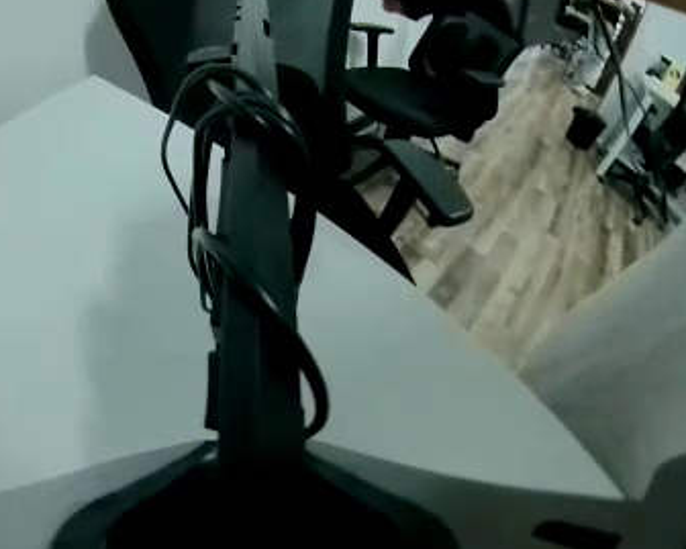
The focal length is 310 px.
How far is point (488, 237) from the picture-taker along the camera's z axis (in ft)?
4.446

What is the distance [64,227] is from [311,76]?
616 millimetres

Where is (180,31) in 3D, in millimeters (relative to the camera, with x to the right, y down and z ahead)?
(-297, -522, 485)

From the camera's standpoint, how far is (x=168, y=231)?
24.9cm

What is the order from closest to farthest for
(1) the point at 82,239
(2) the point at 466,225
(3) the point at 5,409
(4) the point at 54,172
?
(3) the point at 5,409 → (1) the point at 82,239 → (4) the point at 54,172 → (2) the point at 466,225

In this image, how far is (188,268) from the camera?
0.233 m

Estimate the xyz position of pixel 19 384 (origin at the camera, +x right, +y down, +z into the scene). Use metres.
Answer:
(-0.242, 0.089, 0.142)

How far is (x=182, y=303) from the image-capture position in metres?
0.215

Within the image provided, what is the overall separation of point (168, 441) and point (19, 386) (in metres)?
0.138

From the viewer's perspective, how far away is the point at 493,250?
1.322 m

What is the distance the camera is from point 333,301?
24.5 centimetres

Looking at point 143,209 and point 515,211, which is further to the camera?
point 515,211

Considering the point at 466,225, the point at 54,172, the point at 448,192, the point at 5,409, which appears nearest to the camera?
the point at 5,409

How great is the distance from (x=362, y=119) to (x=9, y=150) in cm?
147.9

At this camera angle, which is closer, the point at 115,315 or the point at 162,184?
the point at 115,315

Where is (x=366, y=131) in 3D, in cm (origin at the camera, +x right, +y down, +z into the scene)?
(14.4, -71.8, 153.3)

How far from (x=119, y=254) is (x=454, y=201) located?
1.606 ft

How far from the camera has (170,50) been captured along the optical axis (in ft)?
1.620

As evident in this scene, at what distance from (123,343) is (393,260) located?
1.772ft

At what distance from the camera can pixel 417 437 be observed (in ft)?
0.661

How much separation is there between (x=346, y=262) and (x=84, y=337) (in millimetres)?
227

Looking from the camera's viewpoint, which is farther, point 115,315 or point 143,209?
point 143,209

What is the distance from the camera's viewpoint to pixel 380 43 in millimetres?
1228
